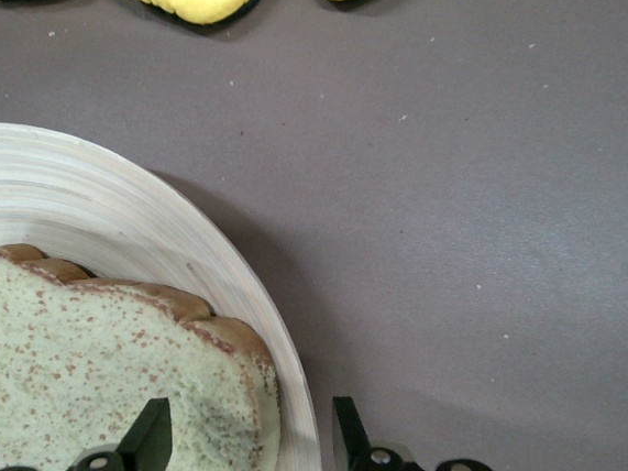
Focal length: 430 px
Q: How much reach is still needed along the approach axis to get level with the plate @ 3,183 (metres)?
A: 0.021 m
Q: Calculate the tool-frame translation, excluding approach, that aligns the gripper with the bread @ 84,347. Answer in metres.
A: 0.068 m left and 0.024 m up
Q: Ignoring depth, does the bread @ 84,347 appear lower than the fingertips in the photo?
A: no
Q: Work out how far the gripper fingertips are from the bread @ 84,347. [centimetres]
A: 7.3 cm
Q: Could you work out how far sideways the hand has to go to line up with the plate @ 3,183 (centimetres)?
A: 10.2 cm left
